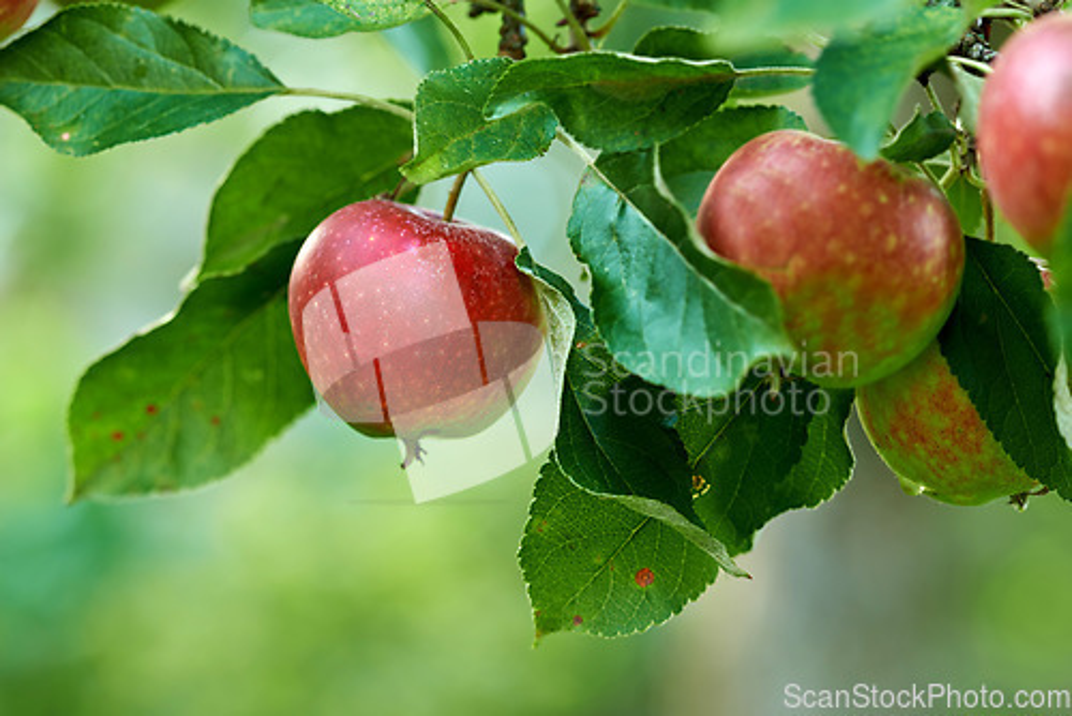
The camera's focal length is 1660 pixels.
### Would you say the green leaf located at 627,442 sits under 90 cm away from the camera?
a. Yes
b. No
a

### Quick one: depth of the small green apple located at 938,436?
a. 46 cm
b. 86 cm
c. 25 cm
a

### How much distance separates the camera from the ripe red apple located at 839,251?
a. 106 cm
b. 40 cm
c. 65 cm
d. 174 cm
b

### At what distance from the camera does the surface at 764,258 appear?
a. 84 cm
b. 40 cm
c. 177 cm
b

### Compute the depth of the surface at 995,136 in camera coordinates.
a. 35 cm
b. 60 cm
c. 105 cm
a

